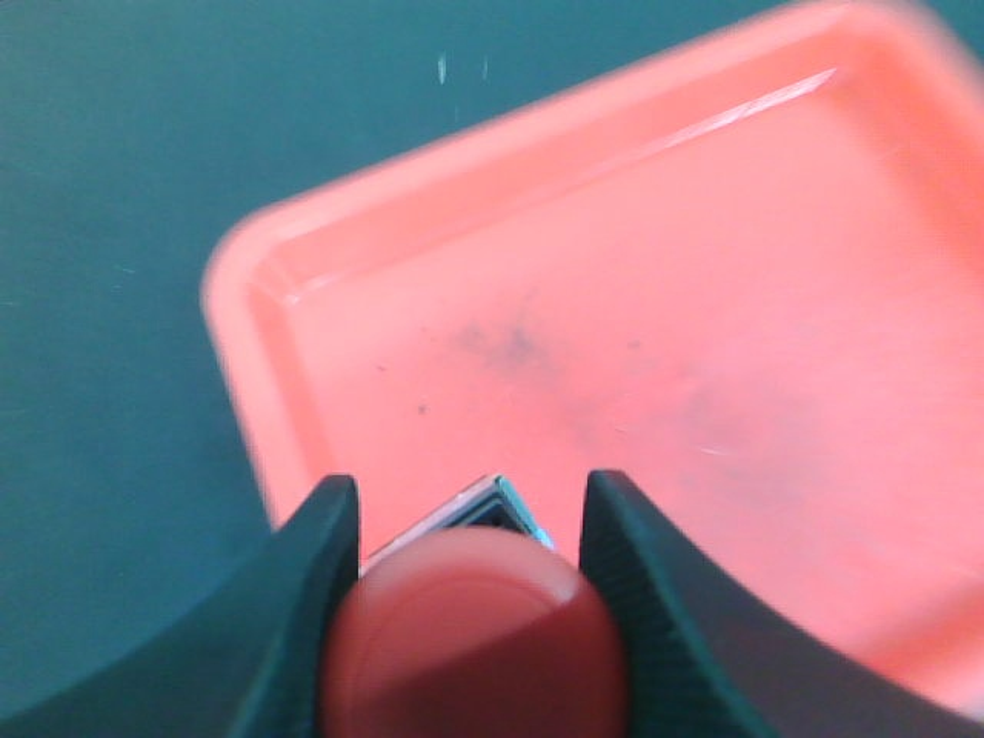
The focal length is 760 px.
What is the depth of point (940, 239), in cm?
32.5
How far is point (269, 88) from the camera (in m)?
0.38
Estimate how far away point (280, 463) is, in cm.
27.4
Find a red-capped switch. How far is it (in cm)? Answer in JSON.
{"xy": [478, 634], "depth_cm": 8.9}
